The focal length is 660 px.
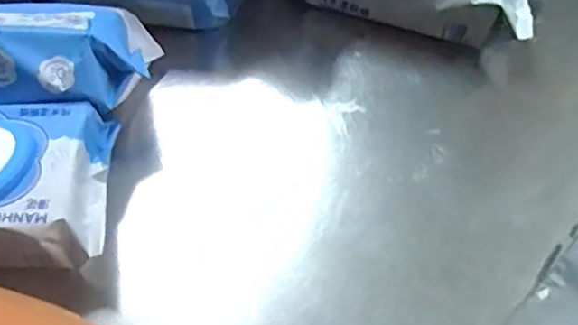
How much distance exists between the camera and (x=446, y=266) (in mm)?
452

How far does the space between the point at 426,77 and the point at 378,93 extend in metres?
0.04

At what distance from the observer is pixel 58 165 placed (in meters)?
0.41

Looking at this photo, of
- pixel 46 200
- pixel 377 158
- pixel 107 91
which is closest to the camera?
pixel 46 200

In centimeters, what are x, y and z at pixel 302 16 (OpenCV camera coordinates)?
(1.2, -13.0, 58.1)

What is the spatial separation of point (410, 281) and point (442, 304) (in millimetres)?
23

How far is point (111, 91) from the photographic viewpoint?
1.476ft

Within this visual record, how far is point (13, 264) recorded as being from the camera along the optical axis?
1.421 feet

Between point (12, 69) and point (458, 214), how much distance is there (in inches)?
12.83

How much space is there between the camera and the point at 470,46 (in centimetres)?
56.0

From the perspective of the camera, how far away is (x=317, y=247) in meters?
0.47

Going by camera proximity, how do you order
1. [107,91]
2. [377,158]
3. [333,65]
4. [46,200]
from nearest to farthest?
[46,200]
[107,91]
[377,158]
[333,65]

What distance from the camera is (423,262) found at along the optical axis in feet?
1.49

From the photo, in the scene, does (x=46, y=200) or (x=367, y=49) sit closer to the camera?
(x=46, y=200)

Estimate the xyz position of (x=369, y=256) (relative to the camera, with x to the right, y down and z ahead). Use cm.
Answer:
(5.3, 6.2, 45.6)

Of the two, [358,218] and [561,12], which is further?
[561,12]

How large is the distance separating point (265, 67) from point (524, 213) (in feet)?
0.76

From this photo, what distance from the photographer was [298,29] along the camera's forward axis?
1.888 feet

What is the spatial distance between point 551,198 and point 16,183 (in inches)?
14.27

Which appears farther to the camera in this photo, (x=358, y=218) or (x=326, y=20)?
(x=326, y=20)

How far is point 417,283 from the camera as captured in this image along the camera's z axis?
446 mm

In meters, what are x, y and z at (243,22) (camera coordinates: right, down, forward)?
(-0.042, -0.127, 0.584)

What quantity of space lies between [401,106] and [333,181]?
0.291ft
